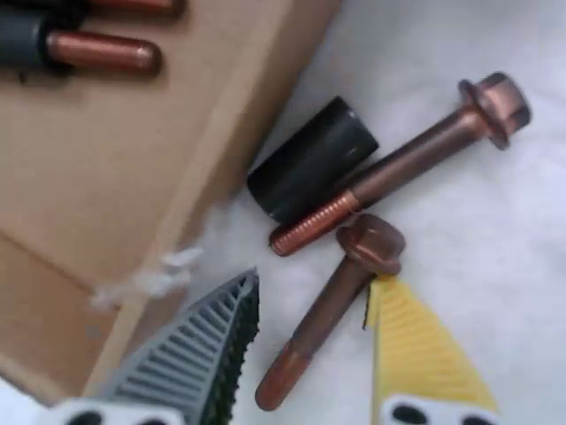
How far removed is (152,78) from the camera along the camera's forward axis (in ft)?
0.452

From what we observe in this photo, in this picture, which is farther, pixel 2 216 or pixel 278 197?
pixel 2 216

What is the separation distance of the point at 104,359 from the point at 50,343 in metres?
0.021

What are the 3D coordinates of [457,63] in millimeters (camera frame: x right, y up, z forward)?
(51, 44, 118)

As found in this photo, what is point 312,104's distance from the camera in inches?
5.04

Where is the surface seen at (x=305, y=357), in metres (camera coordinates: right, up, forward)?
(0.007, -0.049, 0.135)

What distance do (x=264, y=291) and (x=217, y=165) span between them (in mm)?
62

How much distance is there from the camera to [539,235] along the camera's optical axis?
12.1 cm

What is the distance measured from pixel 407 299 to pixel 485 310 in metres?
0.033

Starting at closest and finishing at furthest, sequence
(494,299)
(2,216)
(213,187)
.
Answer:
(213,187), (494,299), (2,216)

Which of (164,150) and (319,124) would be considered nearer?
(319,124)

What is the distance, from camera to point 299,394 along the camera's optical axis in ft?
0.478

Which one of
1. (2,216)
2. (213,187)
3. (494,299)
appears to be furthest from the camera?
(2,216)

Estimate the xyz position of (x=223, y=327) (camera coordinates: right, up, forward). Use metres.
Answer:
(-0.015, -0.029, 0.101)

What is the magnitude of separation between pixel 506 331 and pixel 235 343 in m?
0.087

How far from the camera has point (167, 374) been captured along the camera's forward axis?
8.5 cm

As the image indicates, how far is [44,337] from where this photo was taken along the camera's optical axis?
11.8 cm

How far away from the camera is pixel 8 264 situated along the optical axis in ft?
0.465

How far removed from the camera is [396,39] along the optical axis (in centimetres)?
12.0

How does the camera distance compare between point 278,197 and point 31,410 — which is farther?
point 31,410

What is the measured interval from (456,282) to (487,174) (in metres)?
0.035

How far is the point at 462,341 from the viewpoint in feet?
0.429

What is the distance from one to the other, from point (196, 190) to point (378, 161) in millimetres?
56
